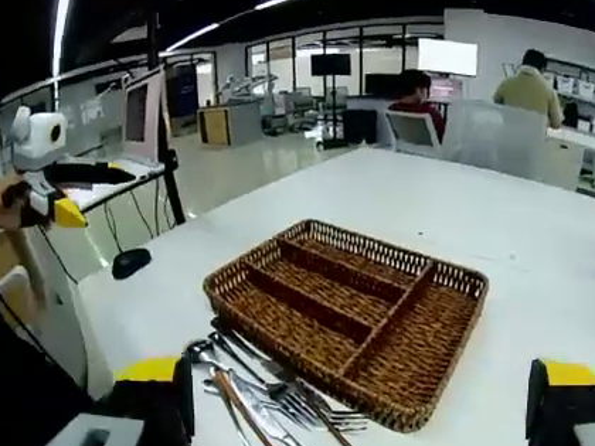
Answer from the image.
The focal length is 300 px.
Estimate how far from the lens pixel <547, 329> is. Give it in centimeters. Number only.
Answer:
30.3
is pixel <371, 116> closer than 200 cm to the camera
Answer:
No
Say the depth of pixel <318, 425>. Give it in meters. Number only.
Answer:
0.266
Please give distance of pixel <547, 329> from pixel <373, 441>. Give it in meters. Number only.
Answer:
0.306
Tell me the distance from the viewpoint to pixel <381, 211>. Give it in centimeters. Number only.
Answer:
70.3
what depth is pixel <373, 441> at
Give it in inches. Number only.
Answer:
9.4
